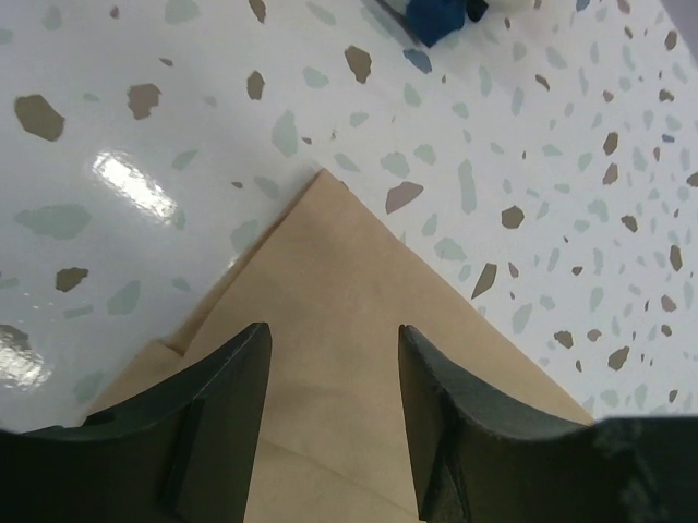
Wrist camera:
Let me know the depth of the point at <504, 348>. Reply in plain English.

The z-distance from the camera to the point at <504, 348> is 261 mm.

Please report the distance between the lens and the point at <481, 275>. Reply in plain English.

The image puts the point at <481, 275> at a depth of 255 mm.

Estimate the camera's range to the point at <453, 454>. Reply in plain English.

The depth of the point at <453, 454> is 70 mm.

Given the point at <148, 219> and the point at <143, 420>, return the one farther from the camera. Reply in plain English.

Looking at the point at <148, 219> and the point at <143, 420>, the one further back is the point at <148, 219>.

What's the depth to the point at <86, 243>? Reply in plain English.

The camera is separated from the point at <86, 243> by 173 mm.

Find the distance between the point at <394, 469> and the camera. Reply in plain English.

The scene depth at the point at <394, 469> is 228 mm.

